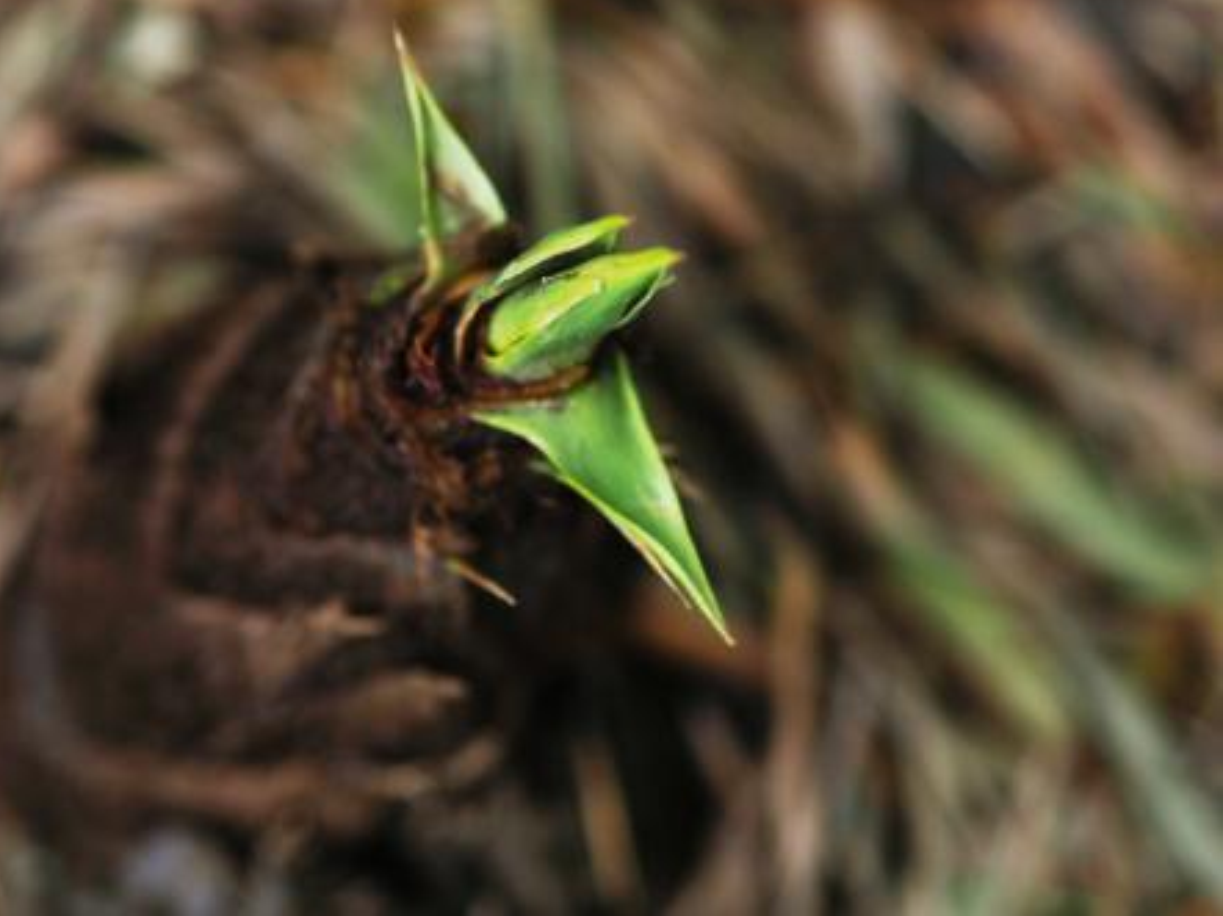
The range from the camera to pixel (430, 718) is 14 inches.
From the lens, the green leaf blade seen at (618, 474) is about 11 inches away.
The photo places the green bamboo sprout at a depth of 11 inches.
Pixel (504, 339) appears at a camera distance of 11 inches.
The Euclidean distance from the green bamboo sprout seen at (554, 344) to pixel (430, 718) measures 4 inches.
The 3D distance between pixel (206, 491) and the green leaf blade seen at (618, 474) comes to 4 inches.
